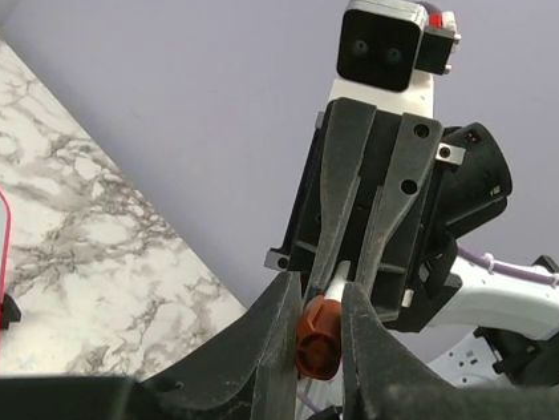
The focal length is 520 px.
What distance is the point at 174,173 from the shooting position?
91.3cm

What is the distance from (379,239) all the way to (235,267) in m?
0.73

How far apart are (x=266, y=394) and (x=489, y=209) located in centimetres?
30.6

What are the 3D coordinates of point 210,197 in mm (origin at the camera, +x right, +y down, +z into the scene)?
(-115, -21, 909)

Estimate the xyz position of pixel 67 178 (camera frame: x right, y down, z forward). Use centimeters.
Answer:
(-30.2, -4.4, 78.2)

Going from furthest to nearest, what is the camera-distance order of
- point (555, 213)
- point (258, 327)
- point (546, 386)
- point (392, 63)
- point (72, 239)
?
1. point (555, 213)
2. point (72, 239)
3. point (546, 386)
4. point (392, 63)
5. point (258, 327)

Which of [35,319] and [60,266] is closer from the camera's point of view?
[35,319]

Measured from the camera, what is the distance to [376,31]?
264 millimetres

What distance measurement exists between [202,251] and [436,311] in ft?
1.97

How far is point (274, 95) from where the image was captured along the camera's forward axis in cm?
84.2

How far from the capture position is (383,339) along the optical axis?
0.10 meters

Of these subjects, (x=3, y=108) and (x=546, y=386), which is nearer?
(x=546, y=386)

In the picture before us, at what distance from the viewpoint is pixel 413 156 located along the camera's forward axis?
24.2 centimetres

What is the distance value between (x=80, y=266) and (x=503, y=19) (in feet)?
2.19

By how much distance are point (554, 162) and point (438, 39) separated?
593 millimetres

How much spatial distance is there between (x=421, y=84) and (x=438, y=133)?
0.04m

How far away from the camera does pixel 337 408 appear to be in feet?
2.04

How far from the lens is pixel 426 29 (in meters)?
0.26

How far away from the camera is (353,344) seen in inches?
3.73

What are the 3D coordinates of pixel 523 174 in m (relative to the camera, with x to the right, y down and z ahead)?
(0.374, -0.055, 0.762)

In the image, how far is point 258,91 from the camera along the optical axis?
84.7 centimetres

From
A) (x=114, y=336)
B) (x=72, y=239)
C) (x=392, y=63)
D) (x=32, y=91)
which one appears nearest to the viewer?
(x=392, y=63)

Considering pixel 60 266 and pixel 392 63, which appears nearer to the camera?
pixel 392 63
